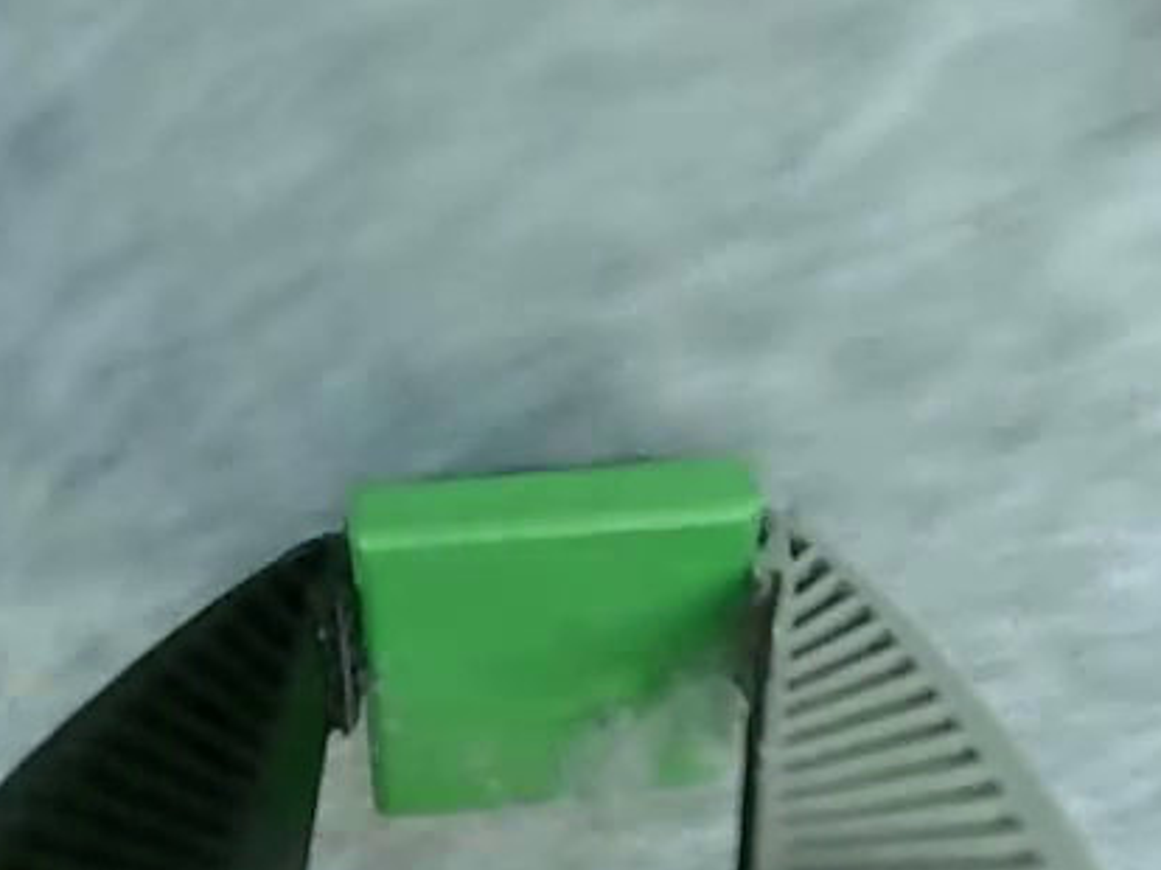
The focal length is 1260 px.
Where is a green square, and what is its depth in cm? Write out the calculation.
Position in the image: (534, 604)
Endpoints: (369, 651), (733, 622)
Size in the image = √((733 − 369)² + (651 − 622)²) = 365 px
True size ≈ 3.4 cm
Depth = focal length × true size / size in the image = 1260 × 3.4 / 365 = 11.7 cm
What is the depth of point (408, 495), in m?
0.114
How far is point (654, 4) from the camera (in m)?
0.094
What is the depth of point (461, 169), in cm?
10.1
